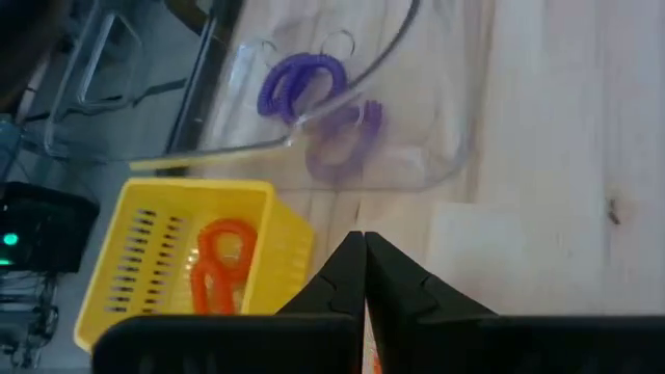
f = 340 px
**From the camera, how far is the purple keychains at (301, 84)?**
Maybe 24.4 cm.

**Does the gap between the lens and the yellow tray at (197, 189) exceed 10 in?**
no

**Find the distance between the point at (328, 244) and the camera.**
Somewhere near 20.4 cm.

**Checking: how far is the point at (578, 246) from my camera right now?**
It's about 13.8 cm away.

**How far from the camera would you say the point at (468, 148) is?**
Roughly 17.6 cm from the viewpoint.

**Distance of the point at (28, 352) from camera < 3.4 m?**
yes

